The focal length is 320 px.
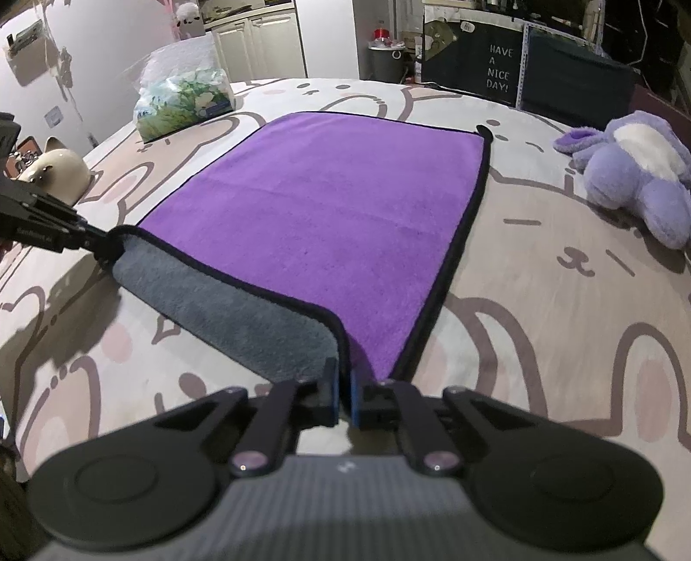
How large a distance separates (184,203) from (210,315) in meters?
0.162

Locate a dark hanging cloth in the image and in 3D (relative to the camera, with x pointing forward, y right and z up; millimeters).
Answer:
[497,68], at (1462, 900, 1275)

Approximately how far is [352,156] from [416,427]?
0.300 meters

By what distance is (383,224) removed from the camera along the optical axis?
0.250 meters

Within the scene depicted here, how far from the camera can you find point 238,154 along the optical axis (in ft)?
1.160

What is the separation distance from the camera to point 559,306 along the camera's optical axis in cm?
19.1

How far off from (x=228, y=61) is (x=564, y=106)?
8.593 ft

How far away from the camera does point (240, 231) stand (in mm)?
261

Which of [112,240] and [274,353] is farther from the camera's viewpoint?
[112,240]

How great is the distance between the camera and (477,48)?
143.3cm

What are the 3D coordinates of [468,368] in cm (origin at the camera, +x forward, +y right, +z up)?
(17.3, 7.2, -5.1)

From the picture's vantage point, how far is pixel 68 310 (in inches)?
9.24

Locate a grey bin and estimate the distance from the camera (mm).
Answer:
(384, 61), 1780 mm

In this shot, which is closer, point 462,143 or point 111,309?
point 111,309

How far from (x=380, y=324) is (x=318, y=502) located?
0.499 feet

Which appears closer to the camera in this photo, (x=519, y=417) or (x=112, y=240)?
(x=519, y=417)

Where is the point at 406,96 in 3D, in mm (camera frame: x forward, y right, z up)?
(446, 95, 292)

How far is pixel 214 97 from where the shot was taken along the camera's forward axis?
452mm

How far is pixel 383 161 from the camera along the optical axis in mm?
308
